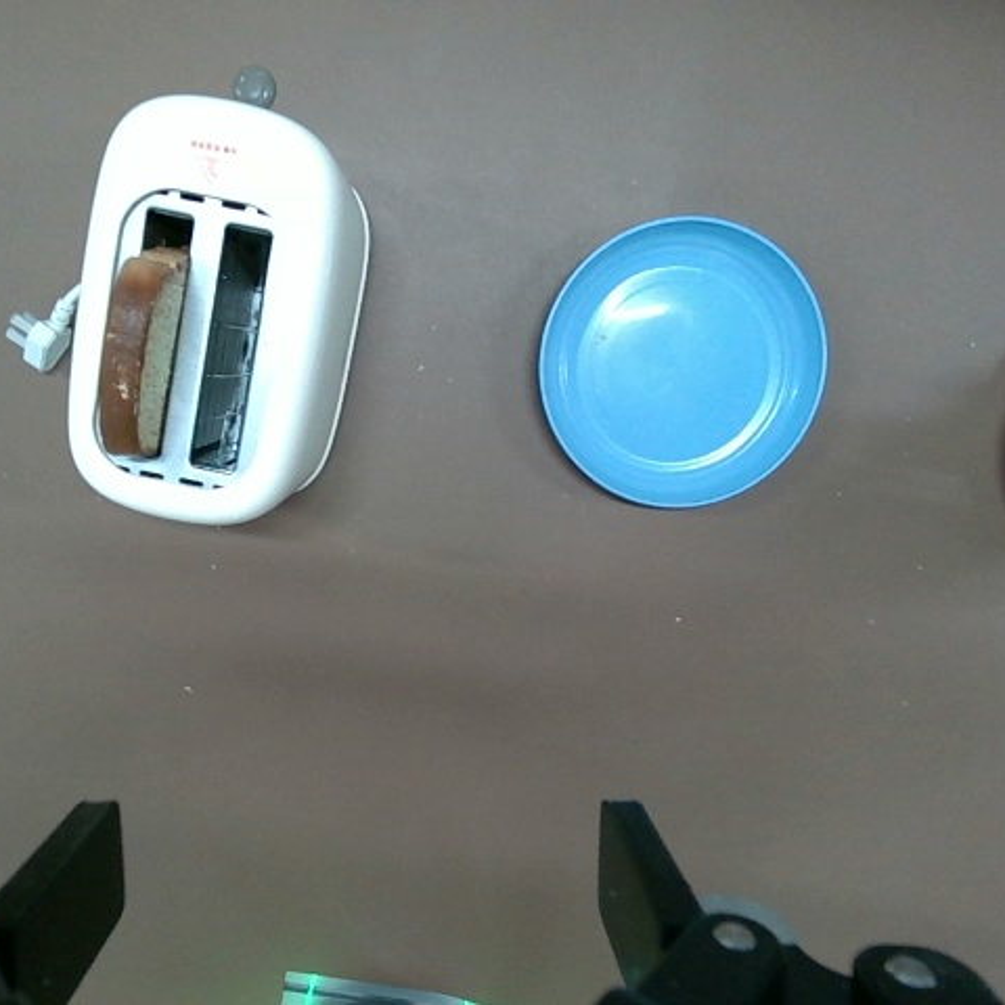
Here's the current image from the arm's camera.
Would the test x > width / 2 evaluate to true for the toaster? No
Would turning the camera left reduce the error in centring the toaster? Yes
